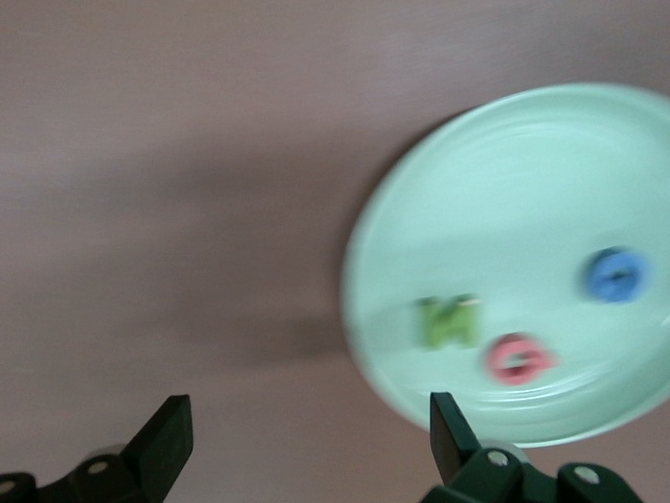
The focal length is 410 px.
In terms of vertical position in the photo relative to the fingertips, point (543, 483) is further down.
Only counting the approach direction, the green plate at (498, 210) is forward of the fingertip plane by 6 cm.
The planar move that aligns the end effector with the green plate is 10 cm to the right and 8 cm up.
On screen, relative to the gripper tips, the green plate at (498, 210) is higher.
